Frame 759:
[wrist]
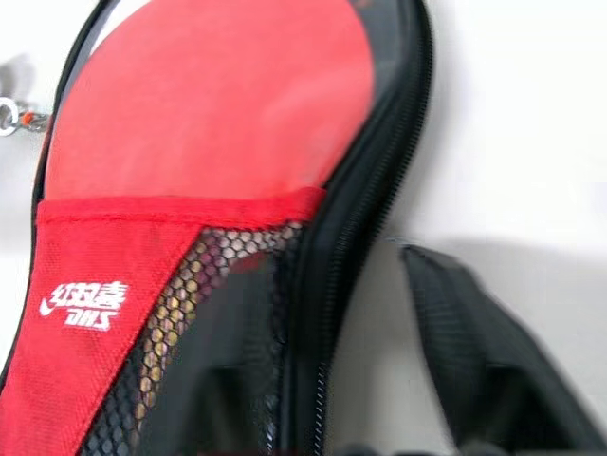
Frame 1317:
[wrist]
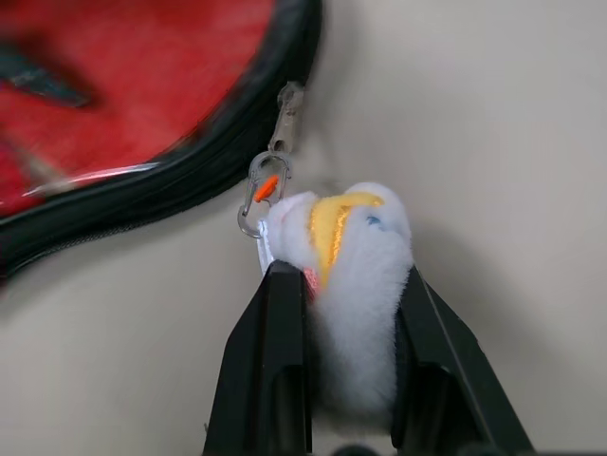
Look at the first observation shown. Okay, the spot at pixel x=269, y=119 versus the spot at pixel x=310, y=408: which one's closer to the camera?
spot at pixel x=310, y=408
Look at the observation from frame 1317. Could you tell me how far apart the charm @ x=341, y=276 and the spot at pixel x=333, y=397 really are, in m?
0.021
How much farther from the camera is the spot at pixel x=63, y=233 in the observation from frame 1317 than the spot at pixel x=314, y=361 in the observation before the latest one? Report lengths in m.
0.032
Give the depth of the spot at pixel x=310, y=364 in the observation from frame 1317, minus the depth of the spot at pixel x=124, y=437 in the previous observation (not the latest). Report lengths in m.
-0.028
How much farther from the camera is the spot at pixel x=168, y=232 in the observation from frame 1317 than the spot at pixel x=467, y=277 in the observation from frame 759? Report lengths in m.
0.049
